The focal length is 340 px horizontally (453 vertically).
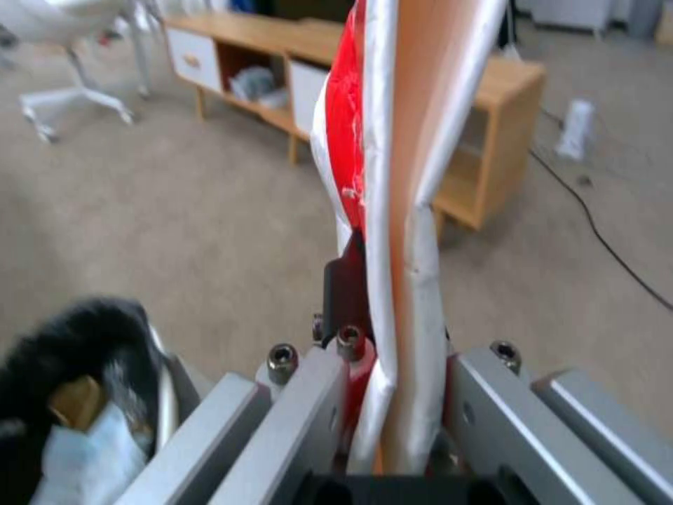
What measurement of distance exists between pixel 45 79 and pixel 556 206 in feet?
11.049

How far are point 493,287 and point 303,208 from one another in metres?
0.666

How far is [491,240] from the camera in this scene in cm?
110.4

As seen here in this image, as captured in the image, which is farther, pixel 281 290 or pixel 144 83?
pixel 144 83

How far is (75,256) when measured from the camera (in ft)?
3.662

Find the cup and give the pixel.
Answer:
(392,211)

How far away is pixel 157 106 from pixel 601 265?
225.8 centimetres

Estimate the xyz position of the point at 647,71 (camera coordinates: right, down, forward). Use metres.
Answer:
(1.965, -0.877, 2.166)

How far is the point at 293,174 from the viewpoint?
1429 millimetres

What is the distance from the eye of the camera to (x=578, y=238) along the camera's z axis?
109.2 centimetres

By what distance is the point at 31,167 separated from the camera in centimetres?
157.4

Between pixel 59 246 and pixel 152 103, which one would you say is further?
pixel 152 103

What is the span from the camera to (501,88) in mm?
823

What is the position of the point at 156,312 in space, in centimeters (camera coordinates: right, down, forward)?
(-49.6, 11.8, 94.0)

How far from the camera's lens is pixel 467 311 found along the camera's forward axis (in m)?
0.906

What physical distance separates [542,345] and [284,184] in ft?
3.212

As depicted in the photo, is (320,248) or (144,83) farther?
(144,83)

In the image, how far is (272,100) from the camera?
147.1 cm
